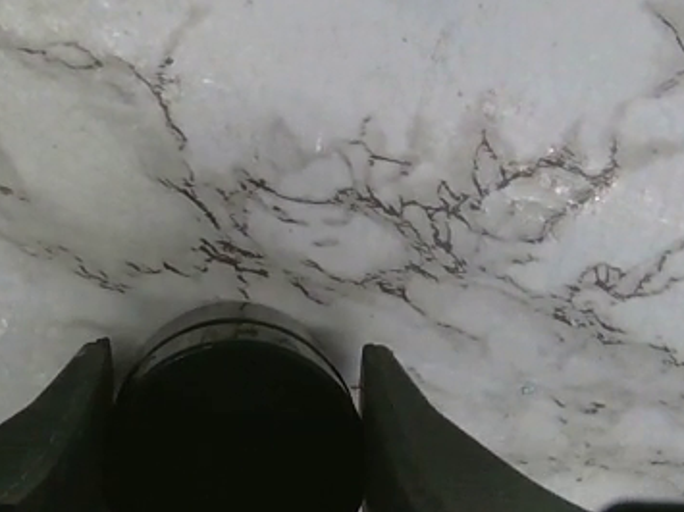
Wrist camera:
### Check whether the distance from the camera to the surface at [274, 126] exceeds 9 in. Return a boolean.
False

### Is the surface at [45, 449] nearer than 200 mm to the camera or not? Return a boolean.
True

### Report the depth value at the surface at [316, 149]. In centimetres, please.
Around 15.2 cm

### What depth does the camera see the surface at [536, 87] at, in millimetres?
Around 159 mm

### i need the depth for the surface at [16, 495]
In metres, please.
Around 0.077 m

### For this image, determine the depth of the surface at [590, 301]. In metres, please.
Around 0.167 m

